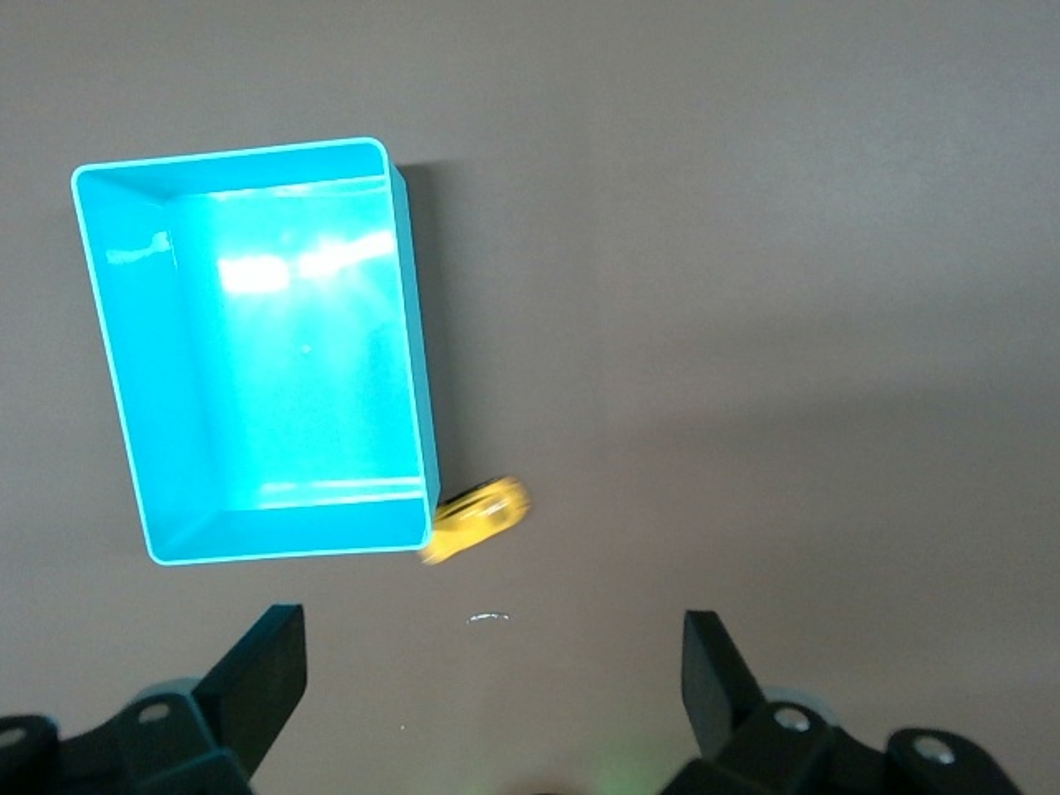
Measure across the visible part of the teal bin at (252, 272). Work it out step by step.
Physical size ≈ 32.2 cm
Edge pixels: (235, 152), (280, 555)
Size in the image = √((280 - 235)² + (555 - 152)²) = 406 px
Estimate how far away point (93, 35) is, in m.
0.543
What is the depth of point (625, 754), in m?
0.672
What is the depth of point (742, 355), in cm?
58.4
